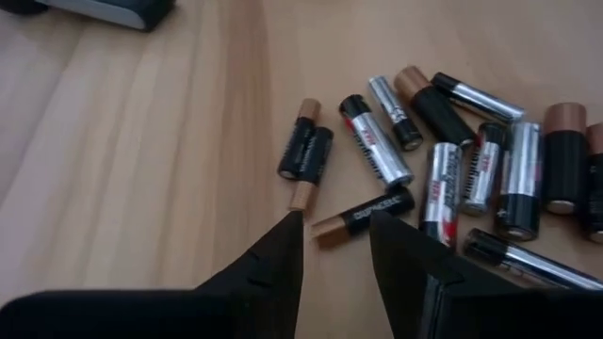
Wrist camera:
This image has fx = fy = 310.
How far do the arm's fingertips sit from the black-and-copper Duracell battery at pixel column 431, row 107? 2.9in
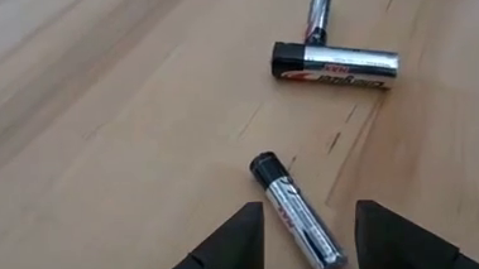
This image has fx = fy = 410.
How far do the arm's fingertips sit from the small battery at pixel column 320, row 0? 4.8in
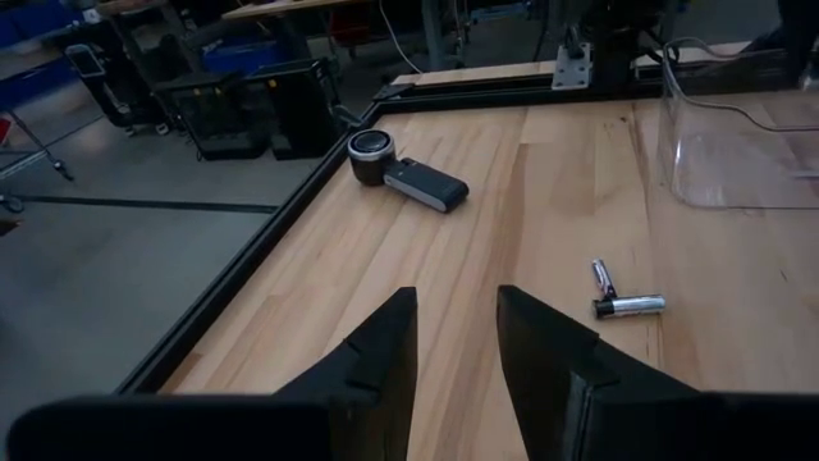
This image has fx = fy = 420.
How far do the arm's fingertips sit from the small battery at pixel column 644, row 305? 10.1in
